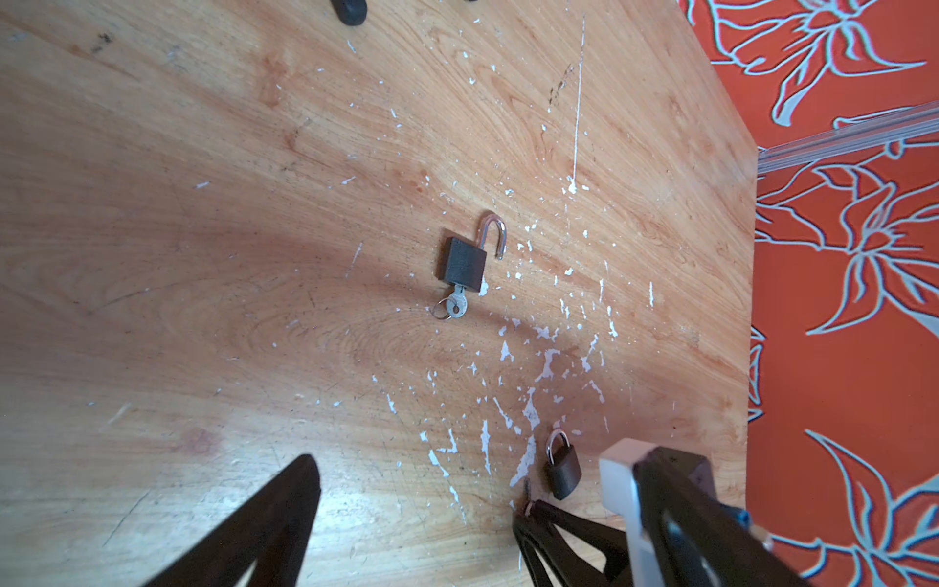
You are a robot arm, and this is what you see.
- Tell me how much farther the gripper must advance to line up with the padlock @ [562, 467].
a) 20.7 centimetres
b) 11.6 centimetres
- b)
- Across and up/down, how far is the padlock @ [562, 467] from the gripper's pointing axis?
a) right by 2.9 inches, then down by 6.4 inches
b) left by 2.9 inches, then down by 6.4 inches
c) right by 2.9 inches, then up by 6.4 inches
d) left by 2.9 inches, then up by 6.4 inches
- a)
